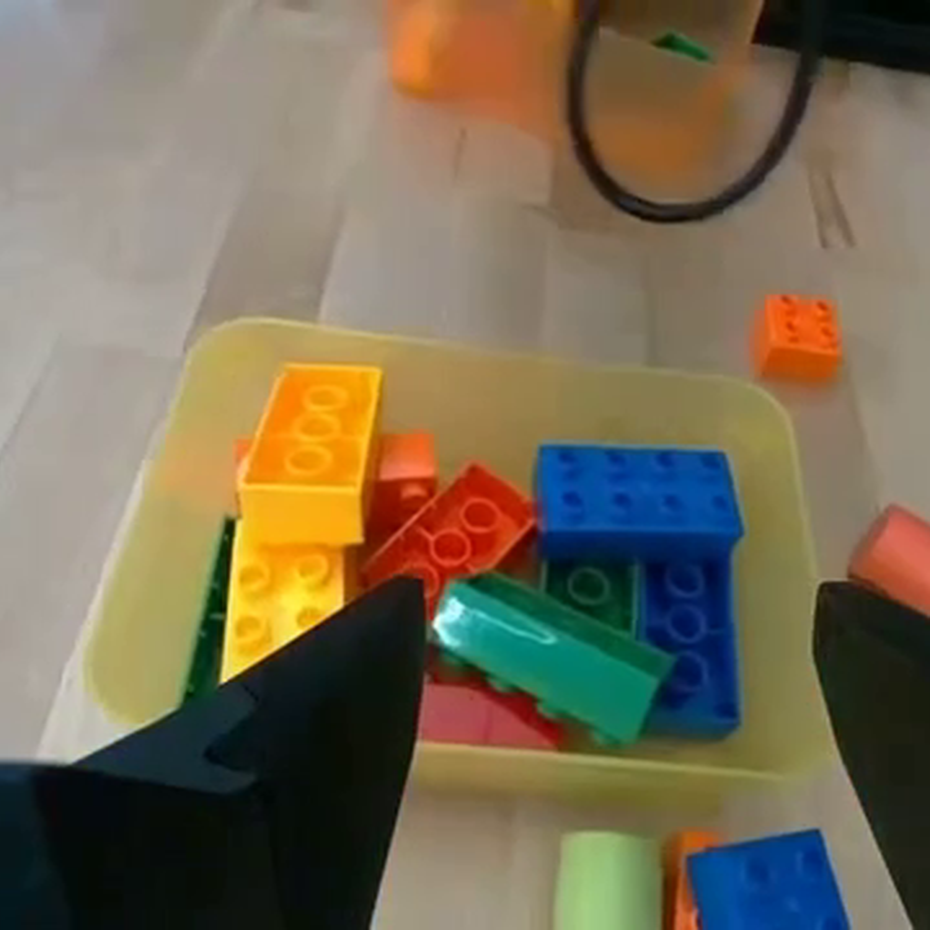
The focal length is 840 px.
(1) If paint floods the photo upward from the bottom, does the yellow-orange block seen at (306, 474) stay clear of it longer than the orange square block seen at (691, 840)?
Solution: Yes.
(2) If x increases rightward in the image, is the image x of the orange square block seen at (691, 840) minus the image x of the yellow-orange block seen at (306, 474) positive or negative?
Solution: Positive.
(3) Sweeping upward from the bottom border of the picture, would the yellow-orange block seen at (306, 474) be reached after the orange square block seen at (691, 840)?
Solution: Yes.
